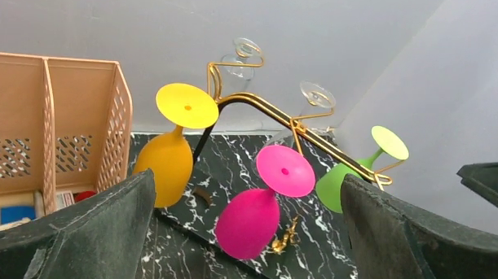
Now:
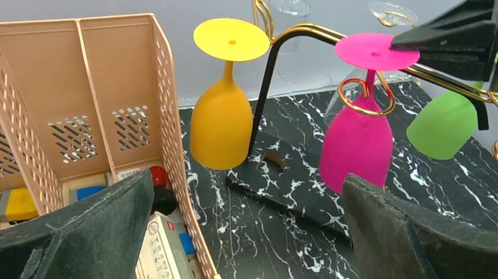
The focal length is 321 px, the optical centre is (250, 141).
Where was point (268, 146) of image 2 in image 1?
[199, 182]
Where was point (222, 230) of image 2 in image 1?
[146, 259]
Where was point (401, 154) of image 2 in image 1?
[311, 201]
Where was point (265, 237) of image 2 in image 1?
[185, 268]
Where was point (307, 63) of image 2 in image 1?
[244, 108]
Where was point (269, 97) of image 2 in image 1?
hidden
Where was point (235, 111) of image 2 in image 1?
[179, 161]
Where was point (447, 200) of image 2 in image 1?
[341, 245]
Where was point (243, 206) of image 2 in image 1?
[168, 237]
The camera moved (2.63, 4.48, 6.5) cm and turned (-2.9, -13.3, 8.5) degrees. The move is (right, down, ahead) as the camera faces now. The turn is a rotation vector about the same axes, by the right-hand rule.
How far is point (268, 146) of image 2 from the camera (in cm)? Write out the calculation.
Same point in image 1: (199, 182)
Lens distortion: small
Without the rotation = (199, 182) rotated by (2.9, 13.3, -8.5) degrees = (279, 167)
Disparity in y = 167 - 146 = 21 px
Pixels from centre = 167 - 141 = 26 px
Depth = (focal length × move down - pixels from centre × move ahead) / disparity = (321 × 4.48 - 26 × 6.5) / 21 = (1438.08 - 169) / 21 = 1269.08 / 21 = 60.4 cm
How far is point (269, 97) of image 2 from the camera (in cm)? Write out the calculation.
Same point in image 1: hidden, so can't triangulate
Depth by eye ≈ 74.2 cm
